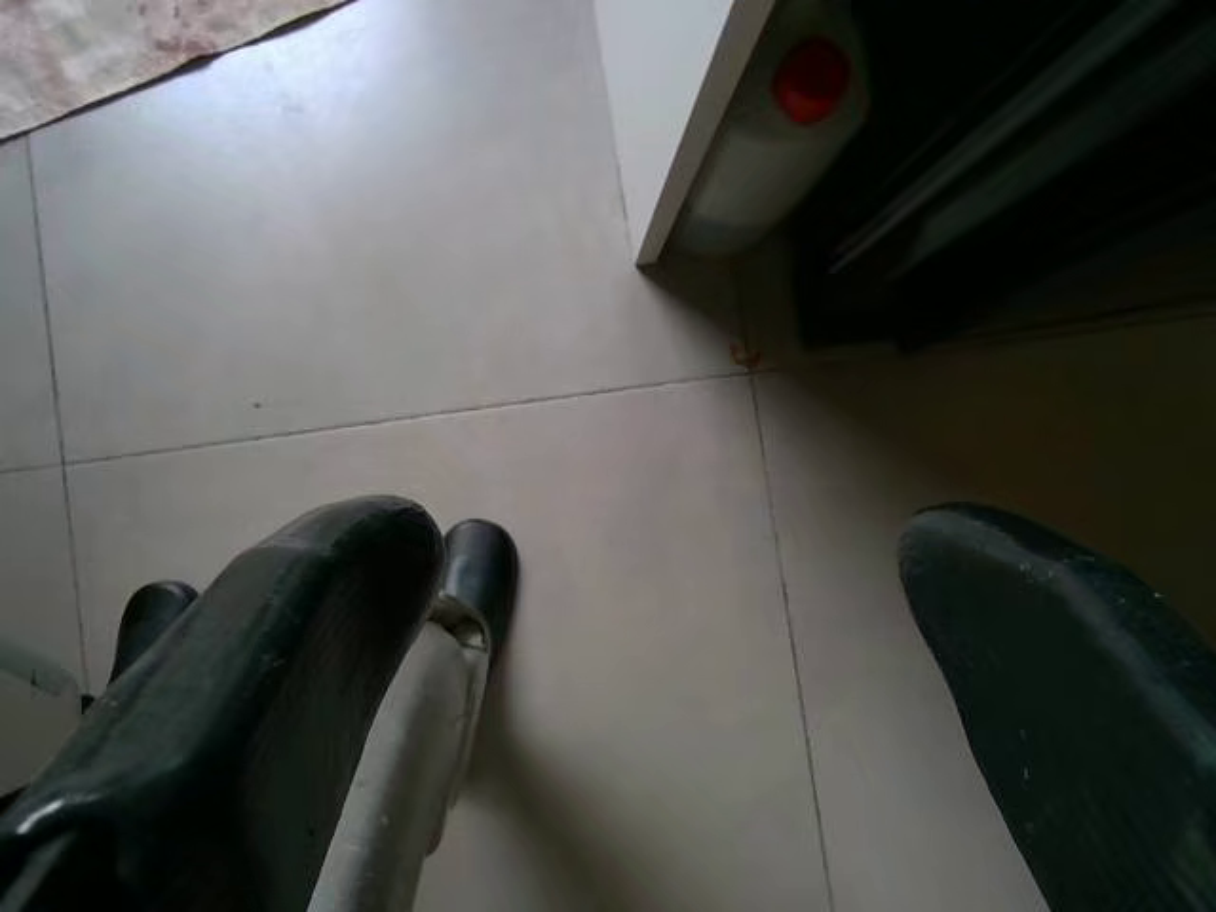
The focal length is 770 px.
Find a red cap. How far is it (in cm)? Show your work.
Pixel: (791, 113)
Edges: (782, 109), (840, 51)
Size in pixels = sqrt((840 - 782)**2 + (109 - 51)**2) = 82 px
True size ~ 4.6 cm
Depth = focal length * true size / size in pixels = 770 * 4.6 / 82 = 43.2 cm
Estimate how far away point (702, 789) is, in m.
0.65
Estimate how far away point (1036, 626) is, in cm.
7.5
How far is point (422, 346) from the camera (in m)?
0.66
